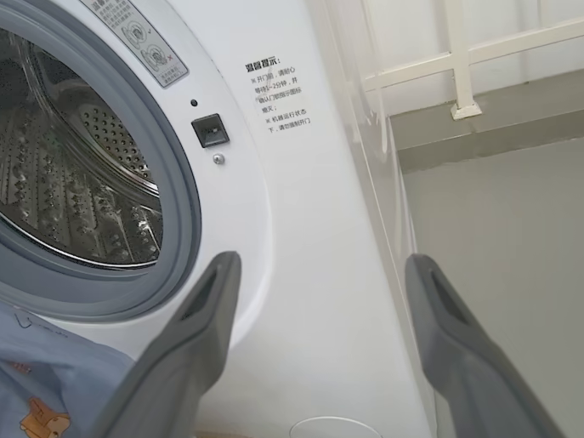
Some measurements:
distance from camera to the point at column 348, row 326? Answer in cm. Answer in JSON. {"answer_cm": 35.6}
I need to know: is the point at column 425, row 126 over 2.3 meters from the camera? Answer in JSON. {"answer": false}
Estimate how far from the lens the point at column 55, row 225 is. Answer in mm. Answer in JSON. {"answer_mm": 607}
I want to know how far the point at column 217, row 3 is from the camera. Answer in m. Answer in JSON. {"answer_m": 0.227}
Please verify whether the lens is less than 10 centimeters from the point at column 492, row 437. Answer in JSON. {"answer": true}
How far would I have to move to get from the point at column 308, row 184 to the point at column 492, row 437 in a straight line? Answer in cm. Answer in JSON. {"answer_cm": 22.9}
